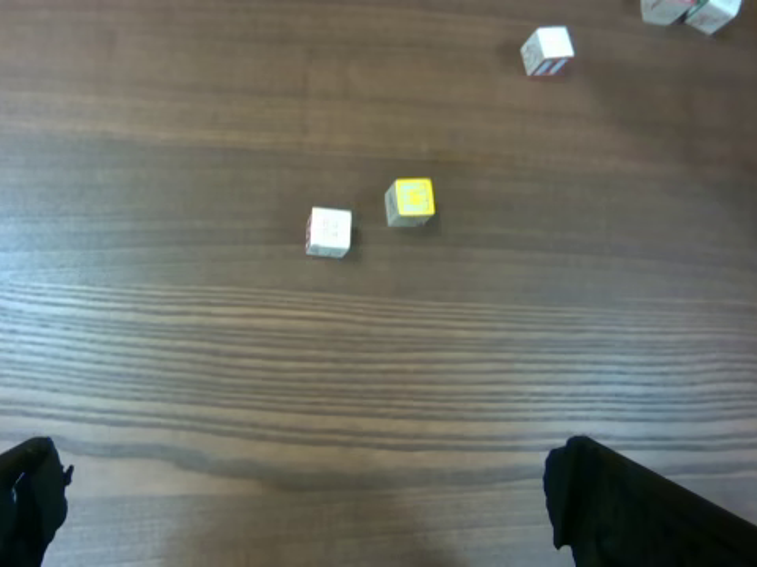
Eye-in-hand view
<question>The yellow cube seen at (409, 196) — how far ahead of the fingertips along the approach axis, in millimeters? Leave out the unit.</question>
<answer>320</answer>
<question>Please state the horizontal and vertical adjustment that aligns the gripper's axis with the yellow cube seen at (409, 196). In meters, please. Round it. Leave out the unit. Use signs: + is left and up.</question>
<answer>[-0.07, -0.04]</answer>
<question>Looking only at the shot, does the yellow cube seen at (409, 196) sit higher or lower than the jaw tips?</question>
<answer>higher</answer>
